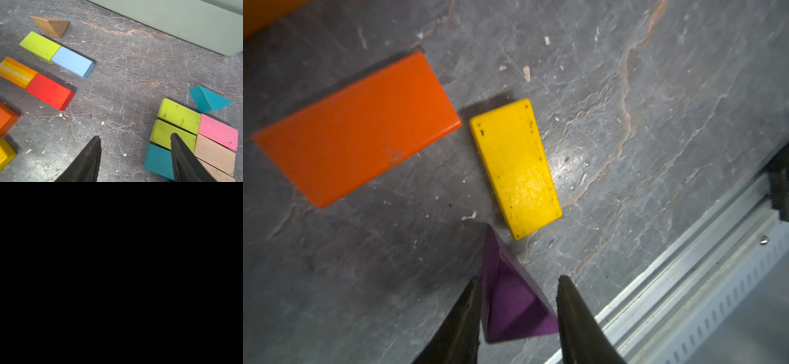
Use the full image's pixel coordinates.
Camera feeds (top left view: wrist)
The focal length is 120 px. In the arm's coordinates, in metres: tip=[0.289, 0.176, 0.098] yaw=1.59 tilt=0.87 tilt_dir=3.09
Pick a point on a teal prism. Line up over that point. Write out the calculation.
Teal prism: at (207, 101)
Where the gripper would land: (130, 139)
Gap right in the picture: about 0.112 m
Gap up in the picture: about 0.051 m
Picture right, in the arm's axes = (cos(yaw), sin(yaw)) = (cos(1.59), sin(1.59)) = (-0.019, 1.000)
Picture up, in the arm's axes = (-sin(yaw), cos(yaw)) = (-1.000, -0.019)
Move = gap right * picture right + gap up * picture up = 0.112 * (-0.019, 1.000) + 0.051 * (-1.000, -0.019) = (-0.053, 0.111) m
New position = tip + move = (0.289, 0.176) + (-0.053, 0.111) = (0.236, 0.287) m
Distance to move = sqrt((-0.053)^2 + 0.111^2) = 0.123 m
Lined up before the move (within 0.02 m)? 0.123 >= 0.02, so no
